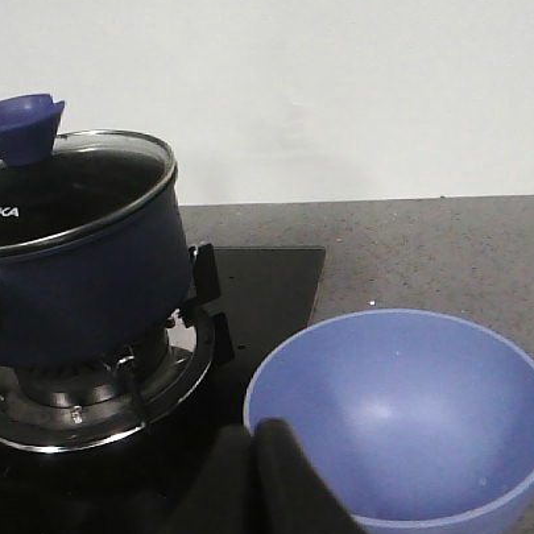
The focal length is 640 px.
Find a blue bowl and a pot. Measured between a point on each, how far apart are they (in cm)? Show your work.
Blue bowl: pixel (425, 419), depth ≈ 37.4 cm
Pot: pixel (49, 239), depth ≈ 34.3 cm
Difference across the image ≈ 23.1 cm
Depth difference = 37.4 − 34.3 = 3.1 cm
Straight-line distance = √(difference across the image² + depth difference²) = √(23.1² + 3.1²) = 23.3 cm
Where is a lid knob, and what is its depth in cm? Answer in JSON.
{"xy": [15, 127], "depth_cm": 38.2}
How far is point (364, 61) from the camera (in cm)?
58.8
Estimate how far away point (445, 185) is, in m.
0.638
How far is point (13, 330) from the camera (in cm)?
37.0
